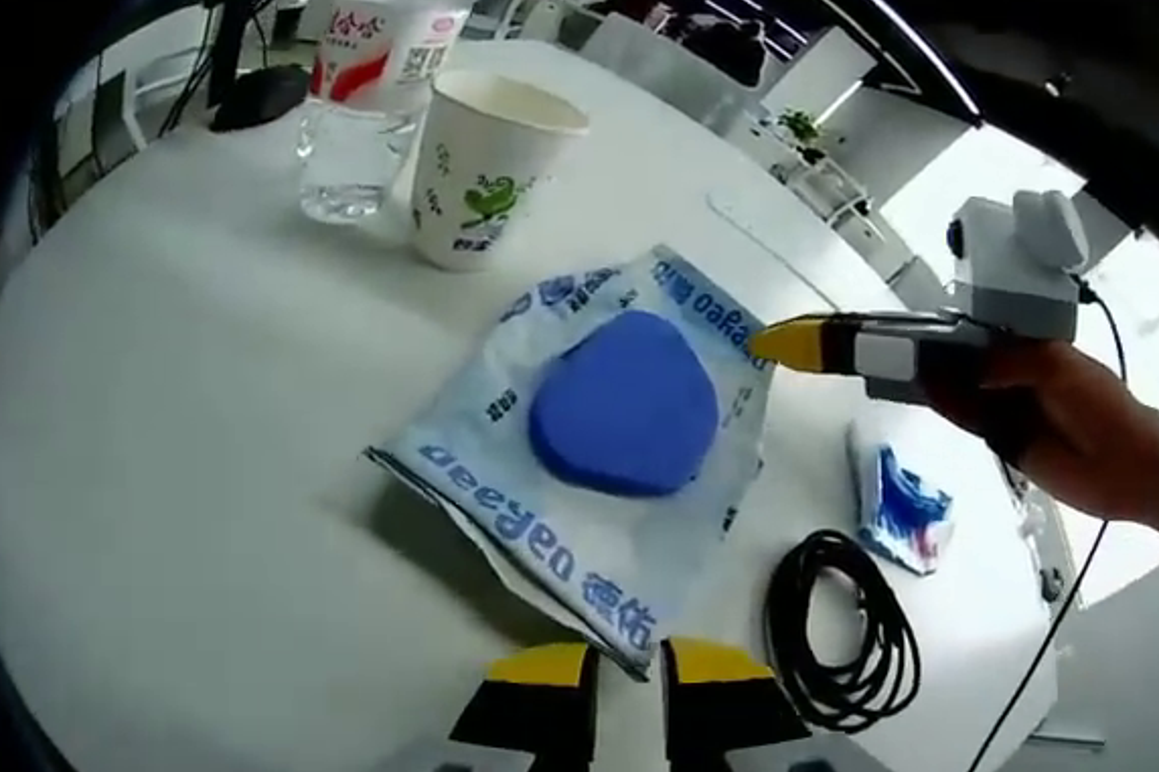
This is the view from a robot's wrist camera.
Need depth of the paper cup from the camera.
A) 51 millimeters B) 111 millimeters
B
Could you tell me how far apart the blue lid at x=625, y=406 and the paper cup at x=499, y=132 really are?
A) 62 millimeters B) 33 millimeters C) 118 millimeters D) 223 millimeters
C
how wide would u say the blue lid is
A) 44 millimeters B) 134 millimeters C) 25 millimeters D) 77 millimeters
D
